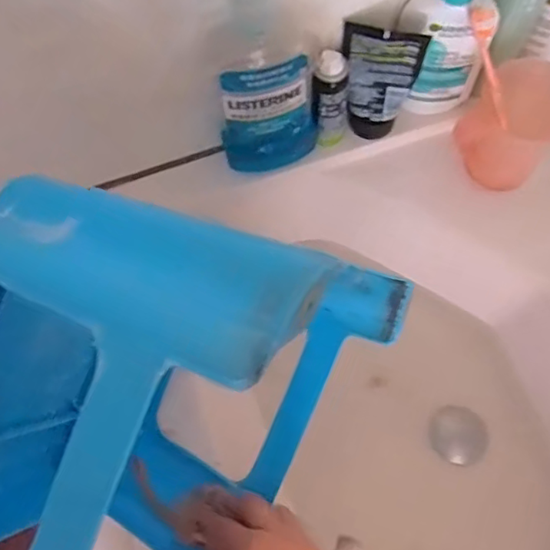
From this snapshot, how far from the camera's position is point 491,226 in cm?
61.4

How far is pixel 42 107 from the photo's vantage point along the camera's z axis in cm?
47.2

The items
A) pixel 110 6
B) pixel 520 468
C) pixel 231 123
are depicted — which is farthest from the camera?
pixel 520 468

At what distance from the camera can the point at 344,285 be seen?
0.427 metres

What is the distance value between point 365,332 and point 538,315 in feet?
0.807

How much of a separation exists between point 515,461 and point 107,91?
0.531m

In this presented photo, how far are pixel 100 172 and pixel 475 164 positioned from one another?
371 millimetres

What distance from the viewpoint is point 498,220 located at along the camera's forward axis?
24.07 inches

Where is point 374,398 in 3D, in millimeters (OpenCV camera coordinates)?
(112, 139, 652)

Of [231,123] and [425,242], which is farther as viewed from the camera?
[425,242]

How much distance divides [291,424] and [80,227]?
263mm

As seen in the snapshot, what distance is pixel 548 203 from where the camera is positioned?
1.926 feet

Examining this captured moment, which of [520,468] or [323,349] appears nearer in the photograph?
[323,349]

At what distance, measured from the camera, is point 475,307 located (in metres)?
0.629

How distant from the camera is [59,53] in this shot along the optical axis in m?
0.414

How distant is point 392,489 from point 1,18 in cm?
57.1

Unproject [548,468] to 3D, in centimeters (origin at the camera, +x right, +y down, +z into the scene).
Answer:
(27.0, 19.1, 57.0)

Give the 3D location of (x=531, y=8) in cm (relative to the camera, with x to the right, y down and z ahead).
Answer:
(22.1, -22.9, 49.6)

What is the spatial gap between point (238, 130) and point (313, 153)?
3.84 inches

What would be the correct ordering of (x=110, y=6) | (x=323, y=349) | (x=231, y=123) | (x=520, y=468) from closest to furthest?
(x=110, y=6), (x=323, y=349), (x=231, y=123), (x=520, y=468)

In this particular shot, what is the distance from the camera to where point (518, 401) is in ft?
1.977

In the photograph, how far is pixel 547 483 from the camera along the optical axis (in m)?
0.567

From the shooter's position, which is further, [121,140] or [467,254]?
[467,254]
